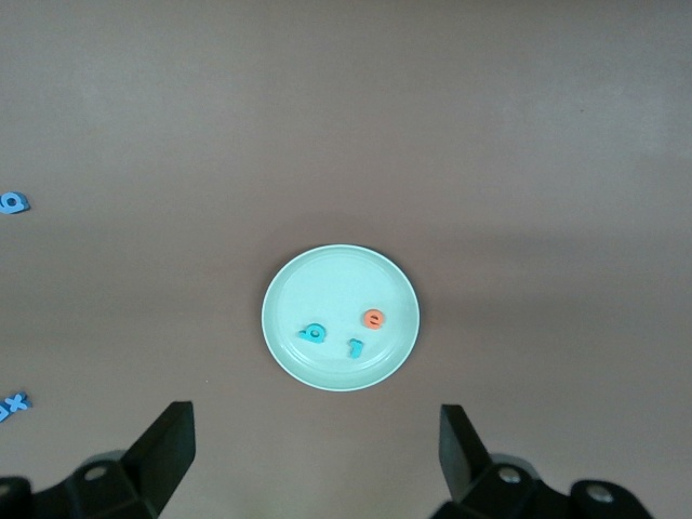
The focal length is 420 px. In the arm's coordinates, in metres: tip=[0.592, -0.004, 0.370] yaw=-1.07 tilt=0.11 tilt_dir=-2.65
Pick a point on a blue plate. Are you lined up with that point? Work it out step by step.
Blue plate: at (320, 337)
Spot straight below the gripper: (336, 246)
Offset right in the picture ≈ -0.023 m
Offset up in the picture ≈ -0.125 m
Picture right, in the arm's axes = (cos(yaw), sin(yaw)) = (cos(-1.07), sin(-1.07)) = (0.480, -0.877)
Picture up, in the arm's axes = (-sin(yaw), cos(yaw)) = (0.877, 0.480)
Move = offset right × picture right + offset up × picture up = -0.023 × (0.480, -0.877) + (-0.125) × (0.877, 0.480) = (-0.121, -0.040) m
New position = tip + move = (0.592, -0.004) + (-0.121, -0.040) = (0.471, -0.044) m
Distance to move = √((-0.121)² + (-0.040)²) = 0.127 m
Lined up (within 0.02 m)? 0.127 ≥ 0.02, so no
